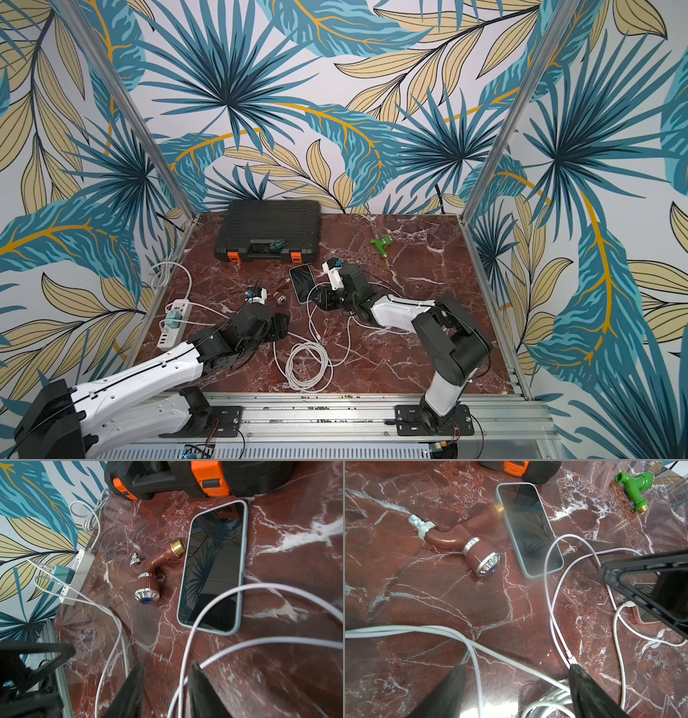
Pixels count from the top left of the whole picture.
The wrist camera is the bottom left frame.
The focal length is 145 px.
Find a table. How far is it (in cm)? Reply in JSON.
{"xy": [297, 572], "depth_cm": 13.2}
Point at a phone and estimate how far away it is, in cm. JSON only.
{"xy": [213, 567], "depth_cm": 17.6}
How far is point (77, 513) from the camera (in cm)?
51.6
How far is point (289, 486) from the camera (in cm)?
15.5
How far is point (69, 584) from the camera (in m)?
0.42
